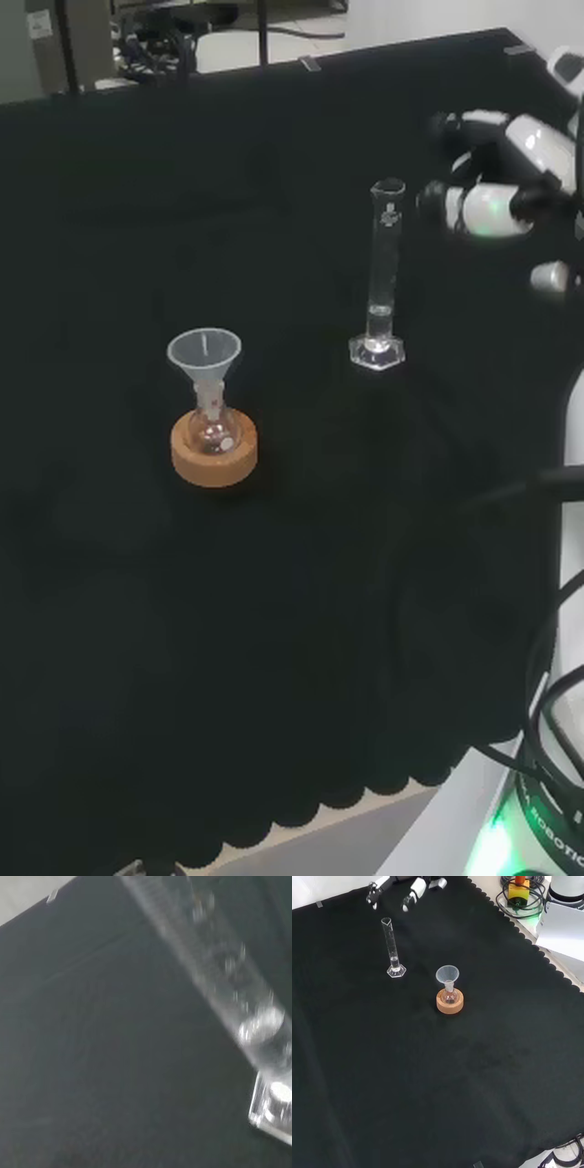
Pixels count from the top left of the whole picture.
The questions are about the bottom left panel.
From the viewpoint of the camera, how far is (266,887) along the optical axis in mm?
473

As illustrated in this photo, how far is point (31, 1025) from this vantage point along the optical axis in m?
0.55

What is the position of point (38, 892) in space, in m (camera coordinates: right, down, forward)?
(-0.388, -0.469, 1.848)

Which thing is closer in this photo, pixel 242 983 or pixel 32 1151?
pixel 242 983

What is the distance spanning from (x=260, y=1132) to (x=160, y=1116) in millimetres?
73

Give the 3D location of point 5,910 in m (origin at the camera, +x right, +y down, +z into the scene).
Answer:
(-0.525, -0.416, 1.893)

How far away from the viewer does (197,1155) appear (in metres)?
0.29

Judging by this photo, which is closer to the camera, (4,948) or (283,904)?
(283,904)

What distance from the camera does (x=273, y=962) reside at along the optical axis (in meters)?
0.38

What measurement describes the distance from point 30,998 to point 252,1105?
379 mm

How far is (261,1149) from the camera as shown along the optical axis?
27.0 cm

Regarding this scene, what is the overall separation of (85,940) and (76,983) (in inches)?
3.87

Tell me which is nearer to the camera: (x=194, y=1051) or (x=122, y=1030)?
(x=194, y=1051)

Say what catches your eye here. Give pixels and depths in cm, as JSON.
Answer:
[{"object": "cylinder", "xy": [212, 963], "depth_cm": 21.7}]

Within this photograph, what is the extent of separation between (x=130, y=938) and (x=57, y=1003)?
0.11 meters

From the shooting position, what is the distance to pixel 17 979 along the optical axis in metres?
0.68

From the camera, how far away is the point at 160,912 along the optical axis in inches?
8.03

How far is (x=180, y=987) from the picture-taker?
0.43 metres
